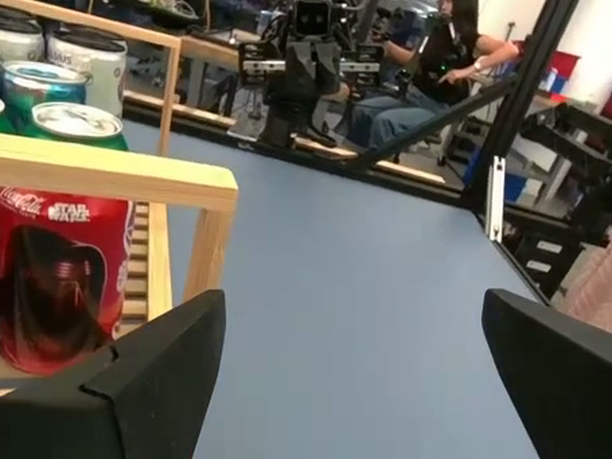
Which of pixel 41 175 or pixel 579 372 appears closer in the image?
pixel 579 372

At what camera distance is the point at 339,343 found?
348 millimetres

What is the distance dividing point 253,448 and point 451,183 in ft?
2.235

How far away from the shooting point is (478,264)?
1.849 feet

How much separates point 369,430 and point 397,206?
457 millimetres

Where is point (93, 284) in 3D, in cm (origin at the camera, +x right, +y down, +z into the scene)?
(-11.2, 2.9, 23.1)

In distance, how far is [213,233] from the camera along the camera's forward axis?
15.3 cm

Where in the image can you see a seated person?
(445, 47)

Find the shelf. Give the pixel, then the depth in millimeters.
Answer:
(57, 168), 129 millimeters

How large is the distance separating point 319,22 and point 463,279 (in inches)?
14.53

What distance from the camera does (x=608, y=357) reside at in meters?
0.068

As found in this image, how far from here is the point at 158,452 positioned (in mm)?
72

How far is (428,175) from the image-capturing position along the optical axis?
848 mm

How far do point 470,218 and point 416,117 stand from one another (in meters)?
1.974

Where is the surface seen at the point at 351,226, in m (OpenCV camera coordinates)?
(0.060, -0.003, 0.569)

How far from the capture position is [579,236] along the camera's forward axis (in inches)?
32.03

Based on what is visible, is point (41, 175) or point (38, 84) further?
point (38, 84)

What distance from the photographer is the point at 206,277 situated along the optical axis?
162 millimetres

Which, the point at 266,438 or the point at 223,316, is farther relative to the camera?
the point at 266,438
